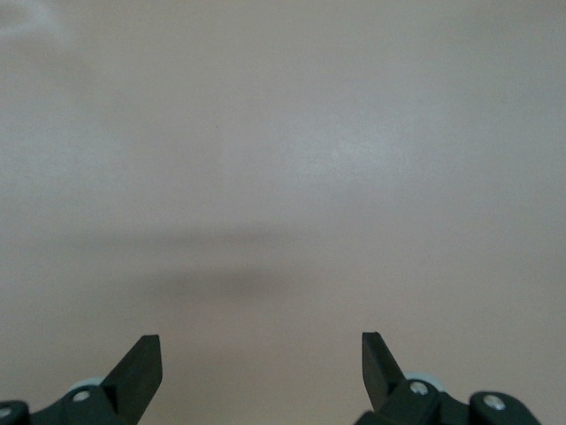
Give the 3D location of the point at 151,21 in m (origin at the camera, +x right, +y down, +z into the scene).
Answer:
(-0.229, -0.330, 0.582)

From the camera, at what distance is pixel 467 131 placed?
583 mm

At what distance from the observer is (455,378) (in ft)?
2.04

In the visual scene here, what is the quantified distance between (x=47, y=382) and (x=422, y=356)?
0.70 meters

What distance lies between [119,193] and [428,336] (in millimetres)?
612

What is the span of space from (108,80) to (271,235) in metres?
0.39

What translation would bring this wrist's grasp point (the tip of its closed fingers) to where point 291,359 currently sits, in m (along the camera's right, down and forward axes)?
(0.022, 0.207, 0.463)

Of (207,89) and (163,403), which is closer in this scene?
(207,89)

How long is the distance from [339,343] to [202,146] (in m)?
0.43

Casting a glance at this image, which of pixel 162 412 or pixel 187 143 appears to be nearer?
pixel 187 143

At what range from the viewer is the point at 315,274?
0.61m

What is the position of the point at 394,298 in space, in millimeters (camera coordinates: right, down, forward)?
(197, 152, 612)

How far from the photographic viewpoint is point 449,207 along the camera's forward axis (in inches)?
23.44

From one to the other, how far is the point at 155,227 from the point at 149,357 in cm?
50.7

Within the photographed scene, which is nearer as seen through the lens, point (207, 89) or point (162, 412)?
point (207, 89)

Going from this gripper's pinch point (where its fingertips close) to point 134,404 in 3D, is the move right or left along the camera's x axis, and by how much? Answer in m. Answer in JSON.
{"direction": "left", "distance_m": 0.045}

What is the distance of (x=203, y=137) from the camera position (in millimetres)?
596

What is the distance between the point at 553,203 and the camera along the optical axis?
58.9cm

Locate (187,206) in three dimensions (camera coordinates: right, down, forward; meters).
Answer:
(-0.174, -0.013, 0.607)

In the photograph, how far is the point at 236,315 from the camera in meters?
0.62

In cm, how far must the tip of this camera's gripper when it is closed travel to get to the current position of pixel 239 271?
45.9

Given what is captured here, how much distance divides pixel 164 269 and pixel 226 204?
16.4 centimetres

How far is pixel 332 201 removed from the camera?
60.0cm

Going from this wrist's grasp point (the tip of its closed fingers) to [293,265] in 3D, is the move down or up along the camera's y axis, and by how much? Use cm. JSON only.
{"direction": "down", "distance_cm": 3.2}

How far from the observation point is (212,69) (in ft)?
1.92
